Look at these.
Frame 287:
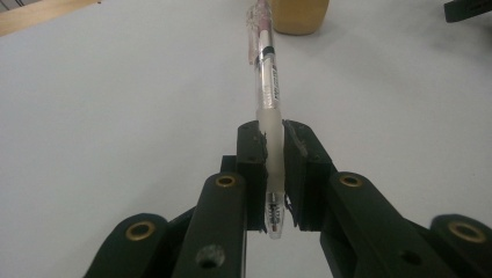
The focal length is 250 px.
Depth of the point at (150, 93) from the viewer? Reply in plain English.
Depth: 0.238 metres.
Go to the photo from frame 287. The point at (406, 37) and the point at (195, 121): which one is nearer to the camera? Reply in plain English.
The point at (195, 121) is the nearer one.
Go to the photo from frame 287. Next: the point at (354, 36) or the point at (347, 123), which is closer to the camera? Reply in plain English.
The point at (347, 123) is closest.
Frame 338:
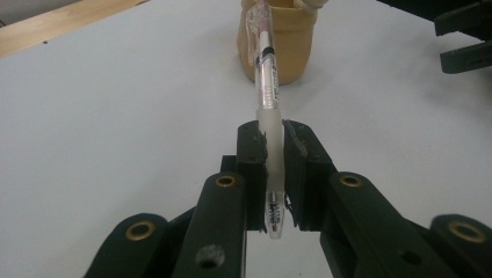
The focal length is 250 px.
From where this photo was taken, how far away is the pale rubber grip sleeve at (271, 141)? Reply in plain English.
The depth is 0.099 metres.
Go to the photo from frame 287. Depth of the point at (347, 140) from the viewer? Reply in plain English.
Estimated at 0.214 metres.
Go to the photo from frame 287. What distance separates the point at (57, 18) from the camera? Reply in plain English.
I'd say 0.308 metres.
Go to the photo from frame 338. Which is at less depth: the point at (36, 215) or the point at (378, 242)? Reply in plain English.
The point at (378, 242), I think.
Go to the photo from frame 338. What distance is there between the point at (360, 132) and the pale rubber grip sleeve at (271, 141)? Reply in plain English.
Just about 0.169 metres.
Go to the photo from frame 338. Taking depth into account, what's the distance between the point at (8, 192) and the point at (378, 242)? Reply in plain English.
0.238 metres or so.
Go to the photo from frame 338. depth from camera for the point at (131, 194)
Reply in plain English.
0.186 metres.
